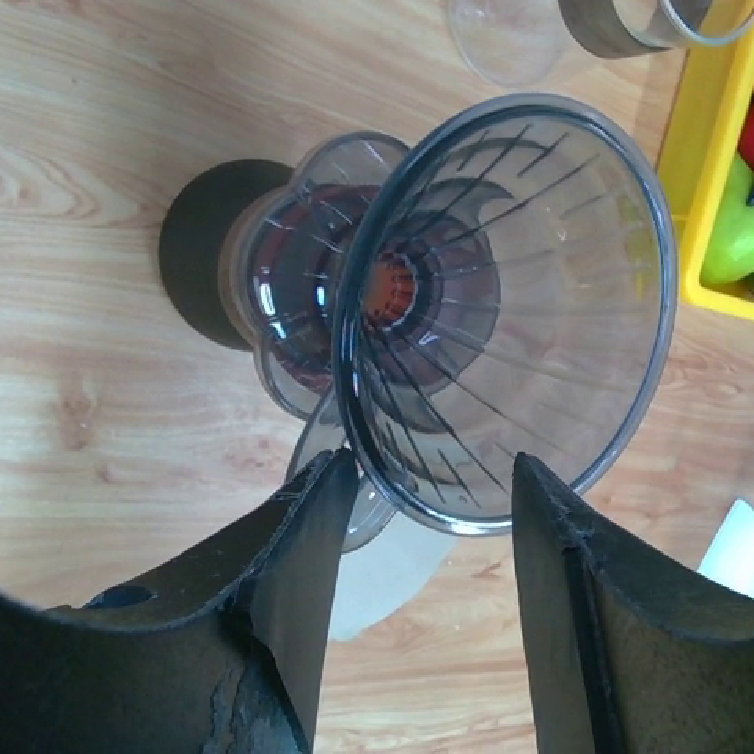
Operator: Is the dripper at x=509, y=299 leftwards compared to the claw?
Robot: no
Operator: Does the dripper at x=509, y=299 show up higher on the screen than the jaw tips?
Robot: Yes.
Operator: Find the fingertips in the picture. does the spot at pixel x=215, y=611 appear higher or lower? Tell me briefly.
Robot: In the picture, the spot at pixel x=215, y=611 appears lower than the fingertips.
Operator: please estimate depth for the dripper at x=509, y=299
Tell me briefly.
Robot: The depth is 19.7 centimetres.
